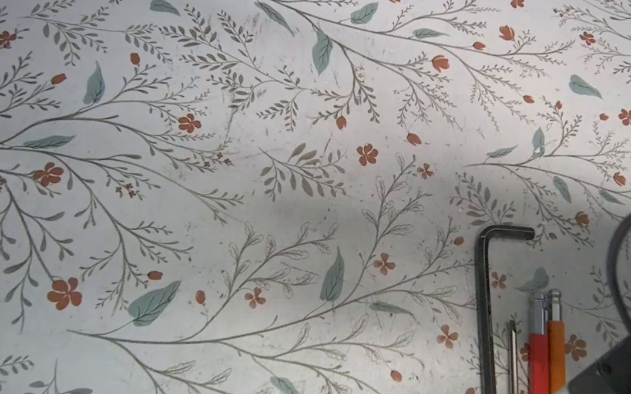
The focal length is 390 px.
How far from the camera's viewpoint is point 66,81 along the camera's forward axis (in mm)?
320

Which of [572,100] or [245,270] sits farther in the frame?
[572,100]

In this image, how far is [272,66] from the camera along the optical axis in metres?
0.327

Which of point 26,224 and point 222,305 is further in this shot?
point 26,224

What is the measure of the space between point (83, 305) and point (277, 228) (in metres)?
0.121

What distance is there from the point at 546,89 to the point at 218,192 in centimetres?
27.9

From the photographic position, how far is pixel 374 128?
1.007 feet

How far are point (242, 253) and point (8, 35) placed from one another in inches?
8.85

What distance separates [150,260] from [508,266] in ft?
0.792

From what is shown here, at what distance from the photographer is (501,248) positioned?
27.1cm

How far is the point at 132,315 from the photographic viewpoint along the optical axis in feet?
0.850

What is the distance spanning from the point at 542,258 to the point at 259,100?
239 mm

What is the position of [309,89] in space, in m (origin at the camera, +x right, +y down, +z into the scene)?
(-0.002, -0.076, 0.320)

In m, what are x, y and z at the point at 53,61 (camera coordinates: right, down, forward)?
(-0.180, -0.087, 0.326)

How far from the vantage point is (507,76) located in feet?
1.071

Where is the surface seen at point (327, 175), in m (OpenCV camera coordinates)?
(0.010, -0.014, 0.293)

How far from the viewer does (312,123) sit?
308 millimetres

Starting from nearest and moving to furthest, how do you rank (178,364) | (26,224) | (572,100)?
(178,364)
(26,224)
(572,100)

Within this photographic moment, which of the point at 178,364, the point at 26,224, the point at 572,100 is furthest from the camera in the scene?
the point at 572,100

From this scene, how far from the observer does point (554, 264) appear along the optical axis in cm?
26.5

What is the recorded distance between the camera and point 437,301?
0.845 feet

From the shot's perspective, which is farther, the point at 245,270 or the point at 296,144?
the point at 296,144

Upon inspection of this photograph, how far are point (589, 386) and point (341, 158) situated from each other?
0.677ft
